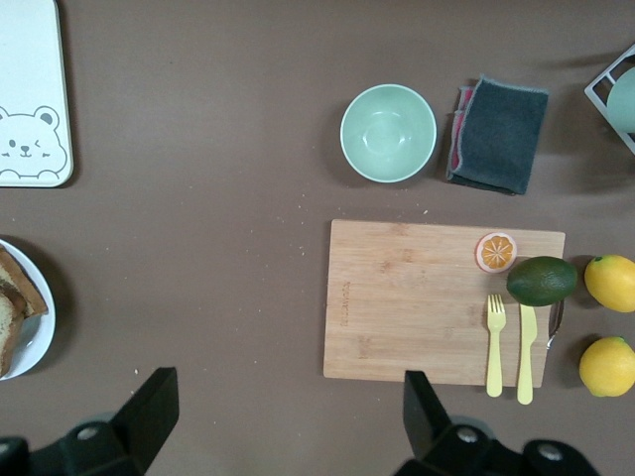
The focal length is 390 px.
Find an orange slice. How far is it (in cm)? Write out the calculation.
Pixel: (497, 250)
Opposite edges: (475, 252), (516, 252)
Span in pixels = 516 − 475 = 41 px
Physical span ≈ 5.7 cm
Distance from the camera = focal length × physical span / span in pixels = 390 × 5.7 / 41 = 54.2 cm
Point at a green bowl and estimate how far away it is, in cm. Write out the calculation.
Pixel: (389, 126)
Opposite edges: (388, 84), (388, 181)
Span in pixels = 181 − 84 = 97 px
Physical span ≈ 11.9 cm
Distance from the camera = focal length × physical span / span in pixels = 390 × 11.9 / 97 = 47.8 cm
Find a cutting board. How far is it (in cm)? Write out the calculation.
Pixel: (409, 287)
Opposite edges: (439, 383), (447, 226)
Span in pixels = √((447 − 439)² + (383 − 226)²) = 157 px
Physical span ≈ 23.8 cm
Distance from the camera = focal length × physical span / span in pixels = 390 × 23.8 / 157 = 59.1 cm
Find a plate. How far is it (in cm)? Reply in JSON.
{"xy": [38, 329], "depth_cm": 56.1}
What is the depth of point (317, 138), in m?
0.530
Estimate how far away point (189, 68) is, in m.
0.519
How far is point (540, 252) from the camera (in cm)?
53.5
